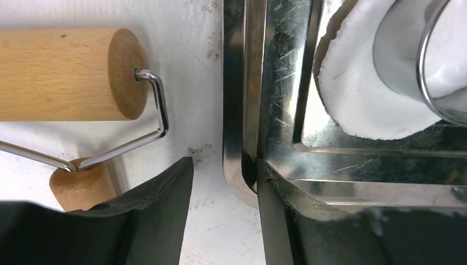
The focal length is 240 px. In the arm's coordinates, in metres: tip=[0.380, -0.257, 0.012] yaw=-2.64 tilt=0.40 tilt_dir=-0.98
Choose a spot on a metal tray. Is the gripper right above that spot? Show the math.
Metal tray: at (354, 170)
Where the gripper would land: (223, 162)
Offset right in the picture ≈ 0.081 m
Offset up in the picture ≈ -0.004 m
Picture right, in the arm's axes = (cos(yaw), sin(yaw)) = (cos(-2.64), sin(-2.64)) = (-0.877, -0.481)
Picture up, in the arm's axes = (-sin(yaw), cos(yaw)) = (0.481, -0.877)
Move = offset right × picture right + offset up × picture up = 0.081 × (-0.877, -0.481) + (-0.004) × (0.481, -0.877) = (-0.073, -0.035) m
New position = tip + move = (0.380, -0.257) + (-0.073, -0.035) = (0.307, -0.292) m
Distance to move = √((-0.073)² + (-0.035)²) = 0.081 m
Lined up (within 0.02 m)? 0.081 ≥ 0.02, so no
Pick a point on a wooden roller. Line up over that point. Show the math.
Wooden roller: at (67, 67)
Where the gripper would land: (223, 162)
Offset right in the picture ≈ -0.055 m
Offset up in the picture ≈ 0.066 m
Picture right, in the arm's axes = (cos(yaw), sin(yaw)) = (cos(-2.64), sin(-2.64)) = (-0.877, -0.481)
Picture up, in the arm's axes = (-sin(yaw), cos(yaw)) = (0.481, -0.877)
Move = offset right × picture right + offset up × picture up = -0.055 × (-0.877, -0.481) + 0.066 × (0.481, -0.877) = (0.080, -0.031) m
New position = tip + move = (0.380, -0.257) + (0.080, -0.031) = (0.460, -0.288) m
Distance to move = √(0.080² + (-0.031)²) = 0.086 m
Lined up to begin with (within 0.02 m)? 0.086 ≥ 0.02, so no
